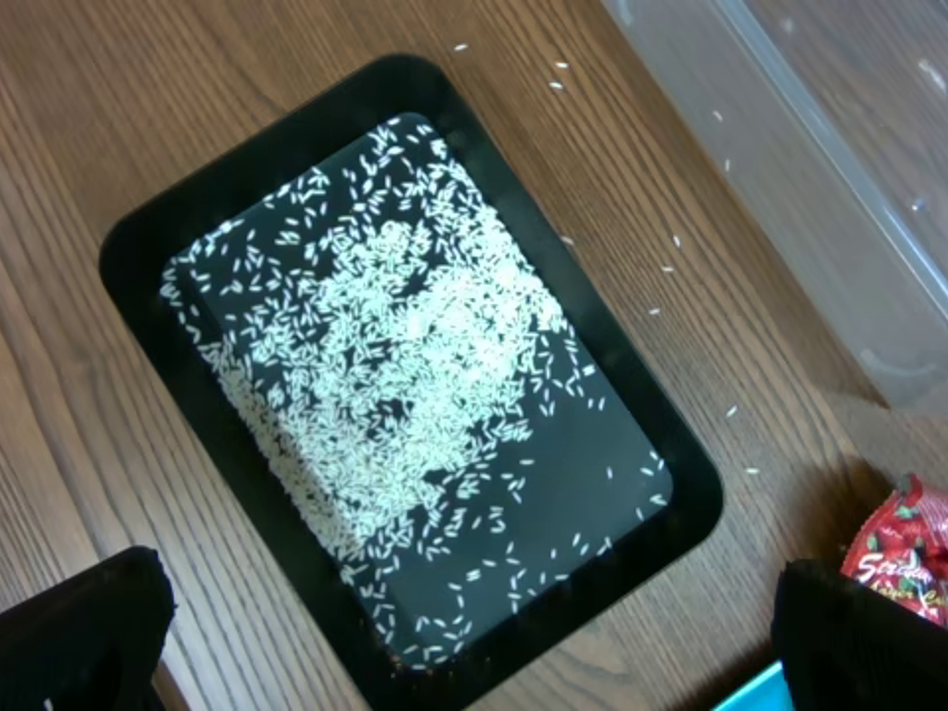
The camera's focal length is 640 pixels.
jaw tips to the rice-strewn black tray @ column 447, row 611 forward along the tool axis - 15.8 centimeters.
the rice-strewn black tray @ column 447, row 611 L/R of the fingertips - Left.
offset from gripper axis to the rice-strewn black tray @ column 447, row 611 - Left by 1.3 centimeters; down by 18.0 centimeters.
